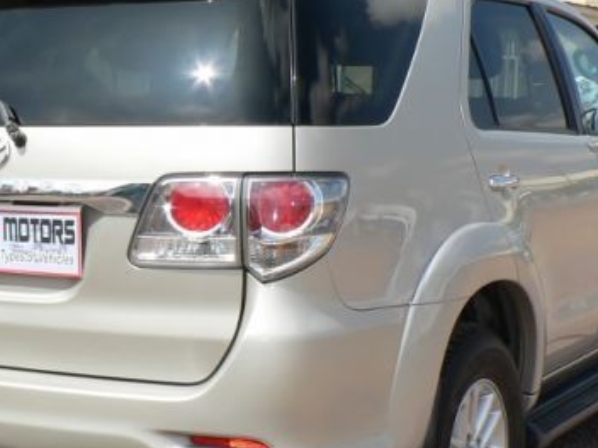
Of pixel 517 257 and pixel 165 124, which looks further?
pixel 517 257

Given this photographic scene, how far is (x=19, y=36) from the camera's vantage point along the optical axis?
387 cm

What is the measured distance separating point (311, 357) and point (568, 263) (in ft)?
5.72

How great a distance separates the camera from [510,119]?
4642 mm

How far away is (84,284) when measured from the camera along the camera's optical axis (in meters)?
3.57

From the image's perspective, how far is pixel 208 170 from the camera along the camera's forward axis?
3445 mm

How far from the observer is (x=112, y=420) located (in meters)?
3.49

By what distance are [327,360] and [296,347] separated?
102 mm

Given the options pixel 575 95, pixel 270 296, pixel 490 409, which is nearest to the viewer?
pixel 270 296

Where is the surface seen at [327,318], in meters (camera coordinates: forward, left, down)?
(3.47, -0.07, 0.23)

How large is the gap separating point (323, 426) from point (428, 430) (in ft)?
1.47

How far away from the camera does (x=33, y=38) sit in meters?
3.84

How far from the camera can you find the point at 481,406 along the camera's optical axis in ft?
13.7

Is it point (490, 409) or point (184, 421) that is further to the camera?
point (490, 409)

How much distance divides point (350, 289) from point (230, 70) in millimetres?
630

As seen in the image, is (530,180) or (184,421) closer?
(184,421)

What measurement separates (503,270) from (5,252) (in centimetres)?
149

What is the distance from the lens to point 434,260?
12.6ft

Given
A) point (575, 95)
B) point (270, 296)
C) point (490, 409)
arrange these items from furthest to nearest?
point (575, 95) > point (490, 409) > point (270, 296)

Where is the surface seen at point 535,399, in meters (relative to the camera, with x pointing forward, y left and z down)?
(4.64, -0.77, 0.57)

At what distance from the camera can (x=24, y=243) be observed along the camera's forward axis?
3.65m

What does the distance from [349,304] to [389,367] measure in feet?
0.74

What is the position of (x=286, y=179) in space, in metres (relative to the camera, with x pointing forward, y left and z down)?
(3.44, 0.03, -0.11)
